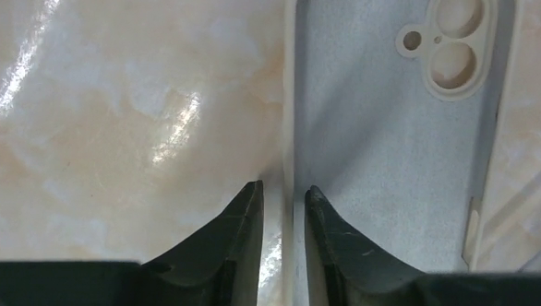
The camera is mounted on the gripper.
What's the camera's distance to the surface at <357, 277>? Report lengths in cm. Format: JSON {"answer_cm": 6.8}
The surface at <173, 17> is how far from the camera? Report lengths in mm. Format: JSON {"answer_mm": 133}
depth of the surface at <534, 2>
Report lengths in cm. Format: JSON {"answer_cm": 13.5}
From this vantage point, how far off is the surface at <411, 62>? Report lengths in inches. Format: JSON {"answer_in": 5.5}
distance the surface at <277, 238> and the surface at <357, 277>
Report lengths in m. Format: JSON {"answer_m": 0.096}
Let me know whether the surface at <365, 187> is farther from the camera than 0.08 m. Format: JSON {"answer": true}
